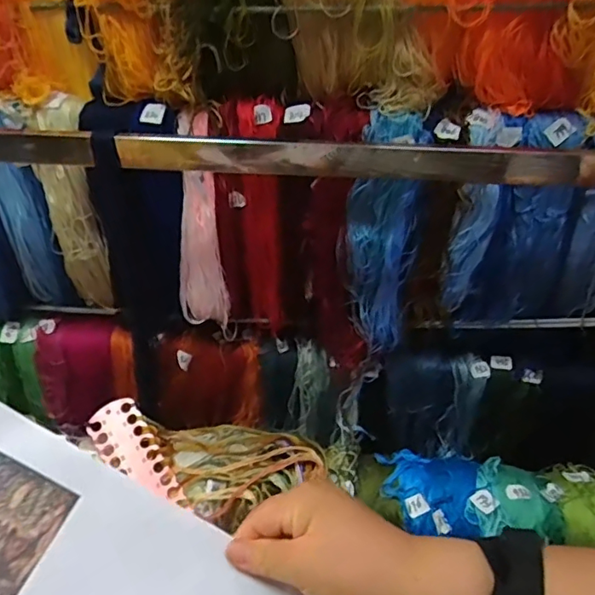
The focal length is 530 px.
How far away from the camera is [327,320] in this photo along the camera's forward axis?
0.645m

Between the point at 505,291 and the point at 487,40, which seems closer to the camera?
the point at 487,40

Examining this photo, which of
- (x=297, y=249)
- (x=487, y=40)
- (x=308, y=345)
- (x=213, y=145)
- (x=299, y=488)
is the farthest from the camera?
(x=308, y=345)

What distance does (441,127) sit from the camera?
1.770 feet

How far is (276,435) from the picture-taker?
0.623m

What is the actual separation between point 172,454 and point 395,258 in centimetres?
32.7

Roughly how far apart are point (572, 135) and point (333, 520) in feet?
1.422

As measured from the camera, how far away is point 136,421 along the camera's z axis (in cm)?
59.7

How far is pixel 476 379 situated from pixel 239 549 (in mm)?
414

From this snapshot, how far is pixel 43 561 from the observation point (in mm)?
311

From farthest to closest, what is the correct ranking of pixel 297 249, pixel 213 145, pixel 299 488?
pixel 297 249 > pixel 213 145 > pixel 299 488

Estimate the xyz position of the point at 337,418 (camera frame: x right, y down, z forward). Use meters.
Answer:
(0.053, 0.156, 0.694)

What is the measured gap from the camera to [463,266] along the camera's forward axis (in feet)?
1.974

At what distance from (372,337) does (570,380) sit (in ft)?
0.832

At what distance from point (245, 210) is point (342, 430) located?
30.9 centimetres

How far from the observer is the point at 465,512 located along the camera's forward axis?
536 millimetres

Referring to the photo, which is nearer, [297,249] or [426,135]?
[426,135]

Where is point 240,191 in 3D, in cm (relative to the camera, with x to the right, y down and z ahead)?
(-6.2, -11.6, 58.4)

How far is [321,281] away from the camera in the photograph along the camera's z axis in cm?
62.8

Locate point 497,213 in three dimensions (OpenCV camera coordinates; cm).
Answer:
(20.8, -8.8, 55.8)

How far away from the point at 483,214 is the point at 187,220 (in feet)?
1.064

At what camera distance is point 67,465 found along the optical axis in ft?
1.100

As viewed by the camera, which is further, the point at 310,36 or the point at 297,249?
the point at 297,249
